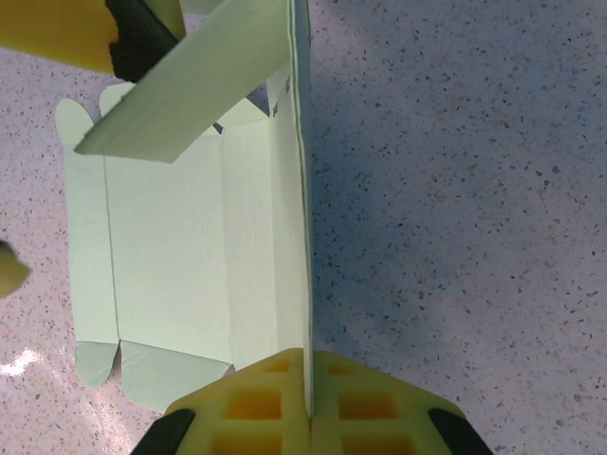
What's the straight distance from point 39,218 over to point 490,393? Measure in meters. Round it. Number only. 0.34
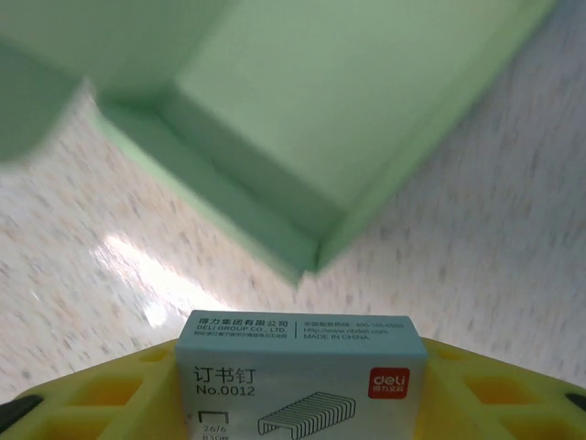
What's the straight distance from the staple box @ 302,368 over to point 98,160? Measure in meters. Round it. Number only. 0.15
